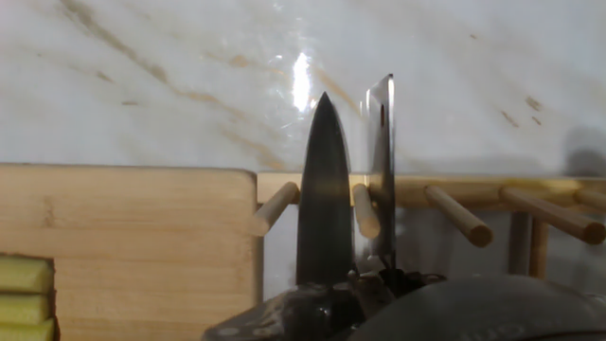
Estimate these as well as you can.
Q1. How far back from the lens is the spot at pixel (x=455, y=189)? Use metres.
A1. ~0.256 metres

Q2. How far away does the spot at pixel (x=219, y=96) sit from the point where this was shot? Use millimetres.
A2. ~277 millimetres

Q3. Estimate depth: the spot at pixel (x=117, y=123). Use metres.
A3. ~0.283 metres

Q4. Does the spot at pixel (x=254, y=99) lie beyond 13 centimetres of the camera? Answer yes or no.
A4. yes

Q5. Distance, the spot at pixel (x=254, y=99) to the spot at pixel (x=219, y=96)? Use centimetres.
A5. ~2.3 centimetres

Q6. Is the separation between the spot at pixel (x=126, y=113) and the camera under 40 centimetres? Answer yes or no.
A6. yes

